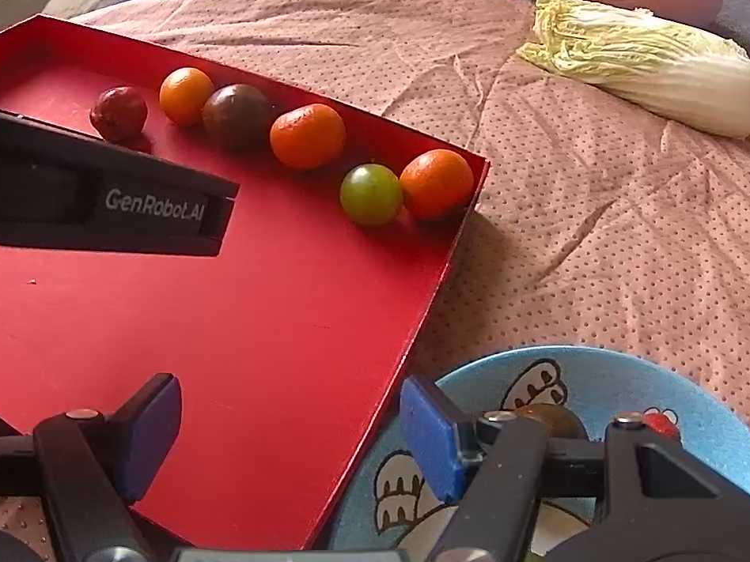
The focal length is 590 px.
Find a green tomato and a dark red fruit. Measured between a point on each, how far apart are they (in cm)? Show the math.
Green tomato: at (369, 190), depth ≈ 28.2 cm
Dark red fruit: at (119, 115), depth ≈ 31.4 cm
Offset across the image ≈ 14.1 cm
Depth offset = 31.4 - 28.2 = 3.2 cm
Distance = sqrt(offset across the image^2 + depth offset^2) = sqrt(14.1^2 + 3.2^2) = 14.5 cm
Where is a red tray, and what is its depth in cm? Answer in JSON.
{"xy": [285, 337], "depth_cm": 24.5}
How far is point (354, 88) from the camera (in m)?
0.39
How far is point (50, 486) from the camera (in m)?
0.07
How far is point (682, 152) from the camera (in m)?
0.34
